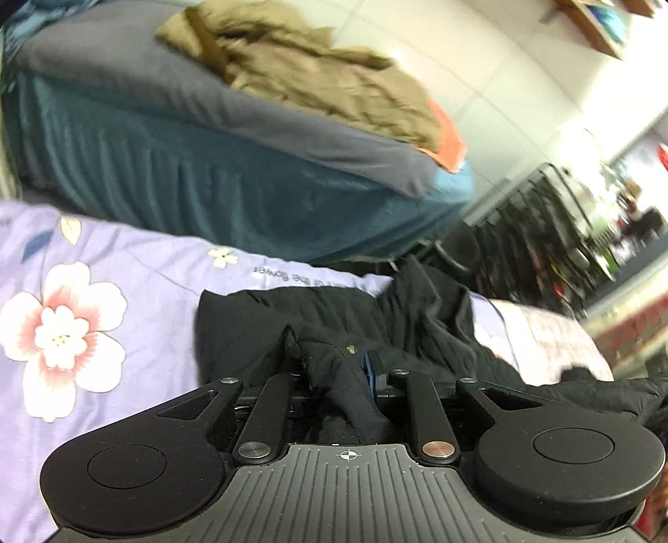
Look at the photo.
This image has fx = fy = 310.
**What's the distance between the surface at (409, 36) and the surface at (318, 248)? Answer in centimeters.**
86.4 centimeters.

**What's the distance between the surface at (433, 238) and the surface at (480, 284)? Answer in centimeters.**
37.5 centimeters.

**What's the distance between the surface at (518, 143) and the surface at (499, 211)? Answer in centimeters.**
33.3 centimeters.

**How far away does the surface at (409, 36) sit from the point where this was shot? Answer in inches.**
34.9 inches.

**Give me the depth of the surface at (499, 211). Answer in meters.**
1.276 meters.

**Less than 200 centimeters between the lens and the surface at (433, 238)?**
Yes.

